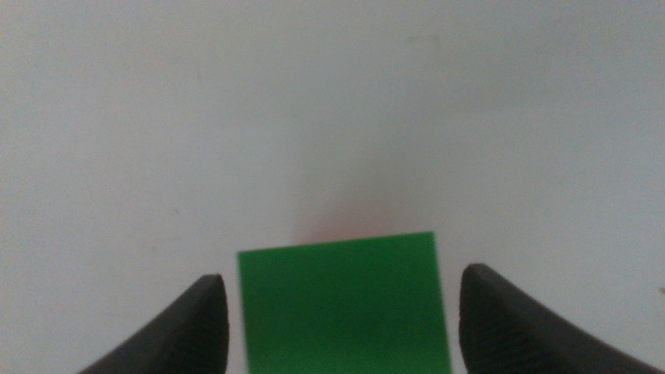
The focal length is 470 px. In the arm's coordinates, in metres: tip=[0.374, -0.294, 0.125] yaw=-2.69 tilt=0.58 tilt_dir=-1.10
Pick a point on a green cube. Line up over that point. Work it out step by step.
Green cube: at (343, 304)
Going straight down, the gripper lands at: (352, 301)
Error right in the picture ≈ -0.002 m
Error up in the picture ≈ -0.001 m
Picture right, in the arm's axes = (cos(yaw), sin(yaw)) = (cos(-2.69), sin(-2.69)) = (-0.900, -0.436)
Picture up, in the arm's axes = (-sin(yaw), cos(yaw)) = (0.436, -0.900)
Move = error right × picture right + error up × picture up = -0.002 × (-0.900, -0.436) + (-0.001) × (0.436, -0.900) = (0.001, 0.002) m
Goal = tip + move = (0.374, -0.294) + (0.001, 0.002) = (0.375, -0.292) m
Distance to move = √(0.001² + 0.002²) = 0.002 m
Lined up already (within 0.02 m)? 0.002 < 0.02, so yes
